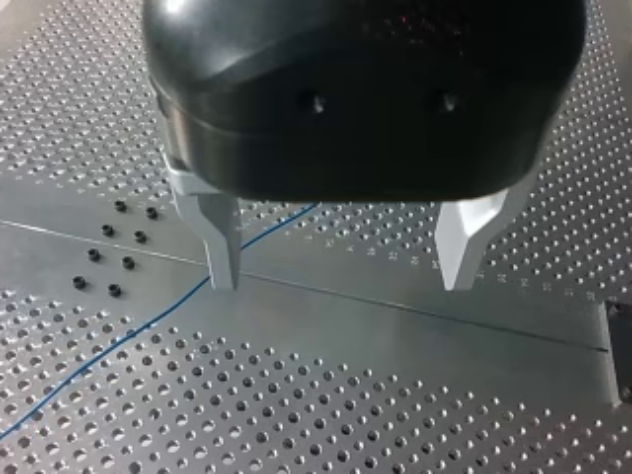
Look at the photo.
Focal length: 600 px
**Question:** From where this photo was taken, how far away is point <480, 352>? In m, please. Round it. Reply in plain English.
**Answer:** 0.50 m, roughly.

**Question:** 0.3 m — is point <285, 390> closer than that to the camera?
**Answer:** no

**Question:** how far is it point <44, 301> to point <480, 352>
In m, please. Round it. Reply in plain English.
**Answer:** ~0.36 m

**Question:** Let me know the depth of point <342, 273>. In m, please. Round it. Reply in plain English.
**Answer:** 0.53 m, roughly.

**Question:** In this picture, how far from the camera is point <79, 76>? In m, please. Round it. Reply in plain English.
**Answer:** It's about 0.67 m away.

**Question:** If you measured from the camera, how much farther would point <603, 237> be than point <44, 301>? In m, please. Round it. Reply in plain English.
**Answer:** About 0.12 m further away.

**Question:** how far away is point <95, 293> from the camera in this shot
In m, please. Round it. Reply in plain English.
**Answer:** That's 0.49 m.

